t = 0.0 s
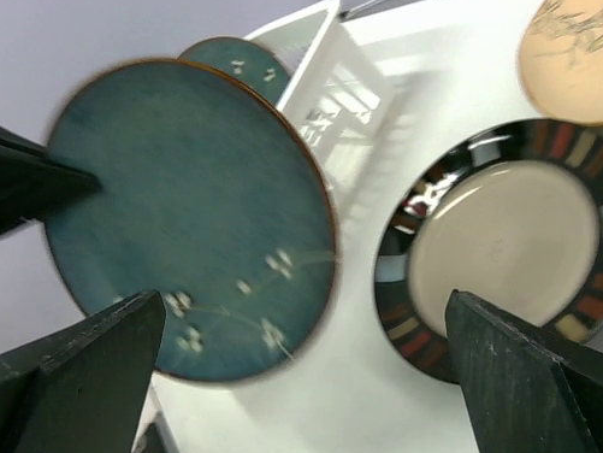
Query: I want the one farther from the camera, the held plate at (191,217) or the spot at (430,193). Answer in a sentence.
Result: Measured from the camera, the farther of the held plate at (191,217) and the spot at (430,193) is the spot at (430,193).
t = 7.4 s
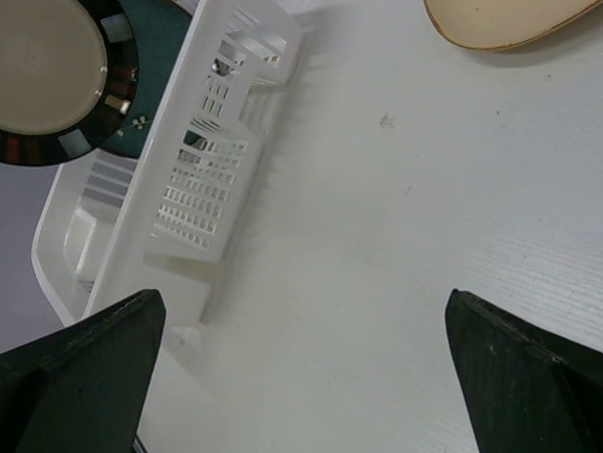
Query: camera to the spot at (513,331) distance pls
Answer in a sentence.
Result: The distance from the camera to the spot at (513,331) is 102 millimeters.
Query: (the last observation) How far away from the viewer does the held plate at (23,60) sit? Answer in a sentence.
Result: The held plate at (23,60) appears at a camera distance of 482 millimeters.
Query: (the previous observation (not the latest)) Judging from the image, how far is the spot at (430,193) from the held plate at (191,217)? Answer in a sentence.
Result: The estimated distance from the held plate at (191,217) to the spot at (430,193) is 242 millimeters.
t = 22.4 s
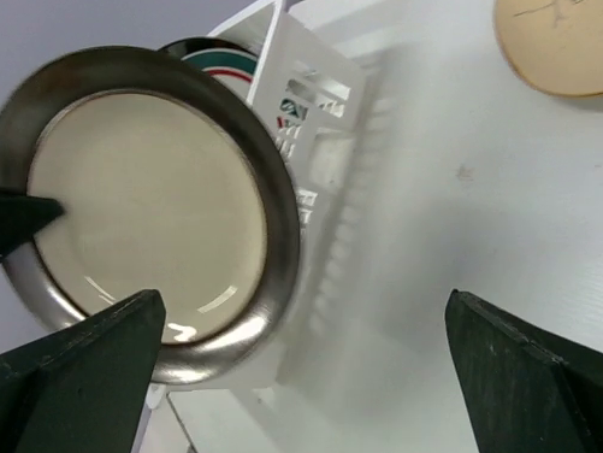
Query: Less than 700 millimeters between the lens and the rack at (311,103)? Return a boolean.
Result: True
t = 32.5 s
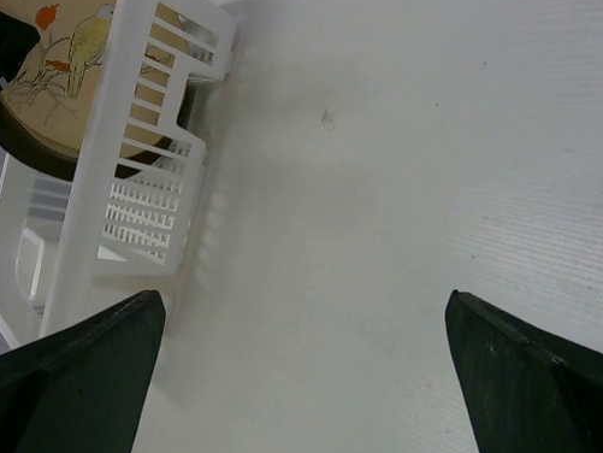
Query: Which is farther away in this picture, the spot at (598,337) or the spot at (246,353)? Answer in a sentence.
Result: Between the spot at (598,337) and the spot at (246,353), the one lying at greater depth is the spot at (246,353).
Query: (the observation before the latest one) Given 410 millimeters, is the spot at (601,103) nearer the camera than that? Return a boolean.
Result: True
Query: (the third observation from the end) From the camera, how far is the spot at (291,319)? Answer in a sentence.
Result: The distance between the camera and the spot at (291,319) comes out to 445 millimeters.
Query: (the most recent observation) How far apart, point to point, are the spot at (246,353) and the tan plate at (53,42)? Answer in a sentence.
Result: From the spot at (246,353) to the tan plate at (53,42) it is 346 millimeters.
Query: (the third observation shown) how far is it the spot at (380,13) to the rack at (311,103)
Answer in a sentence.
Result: In the real scene, the spot at (380,13) and the rack at (311,103) are separated by 160 millimeters, point to point.
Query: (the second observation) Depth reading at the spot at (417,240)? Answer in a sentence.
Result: The estimated depth of the spot at (417,240) from the camera is 368 millimeters.
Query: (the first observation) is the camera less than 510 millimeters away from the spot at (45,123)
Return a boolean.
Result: False
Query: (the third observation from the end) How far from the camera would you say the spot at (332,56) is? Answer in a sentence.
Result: The estimated depth of the spot at (332,56) from the camera is 519 millimeters.
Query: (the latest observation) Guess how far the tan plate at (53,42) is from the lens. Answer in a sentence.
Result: The image puts the tan plate at (53,42) at a depth of 449 millimeters.
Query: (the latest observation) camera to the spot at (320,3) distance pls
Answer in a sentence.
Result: The range from the camera to the spot at (320,3) is 445 millimeters.
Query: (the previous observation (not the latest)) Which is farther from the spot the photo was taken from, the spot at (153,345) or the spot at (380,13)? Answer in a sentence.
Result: Between the spot at (153,345) and the spot at (380,13), the greater distance from the camera belongs to the spot at (380,13).
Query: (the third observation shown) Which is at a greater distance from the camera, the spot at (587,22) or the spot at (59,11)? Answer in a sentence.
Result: Of the spot at (587,22) and the spot at (59,11), the one sitting further away is the spot at (59,11).
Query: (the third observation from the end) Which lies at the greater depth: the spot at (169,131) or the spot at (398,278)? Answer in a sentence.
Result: From the camera's viewpoint, the farther of the spot at (169,131) and the spot at (398,278) is the spot at (169,131).
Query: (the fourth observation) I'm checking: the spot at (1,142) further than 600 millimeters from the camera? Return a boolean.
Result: False
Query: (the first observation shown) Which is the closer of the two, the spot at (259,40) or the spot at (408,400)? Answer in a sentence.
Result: The nearer to the camera, of the spot at (259,40) and the spot at (408,400), is the spot at (408,400).
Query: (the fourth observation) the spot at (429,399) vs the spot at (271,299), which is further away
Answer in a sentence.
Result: Looking at the spot at (429,399) and the spot at (271,299), the one further back is the spot at (271,299).
